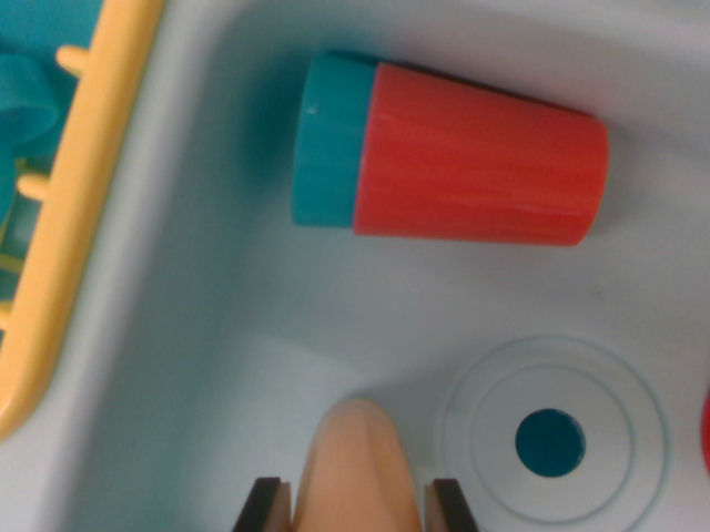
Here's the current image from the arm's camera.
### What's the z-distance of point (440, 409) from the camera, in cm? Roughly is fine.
about 18 centimetres

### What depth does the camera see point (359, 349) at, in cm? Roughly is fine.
about 19 centimetres

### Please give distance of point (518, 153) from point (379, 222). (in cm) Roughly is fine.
about 3 centimetres

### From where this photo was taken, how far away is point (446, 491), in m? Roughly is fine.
about 0.14 metres

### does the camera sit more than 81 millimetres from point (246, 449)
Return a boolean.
true

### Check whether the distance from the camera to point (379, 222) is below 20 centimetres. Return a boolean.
true

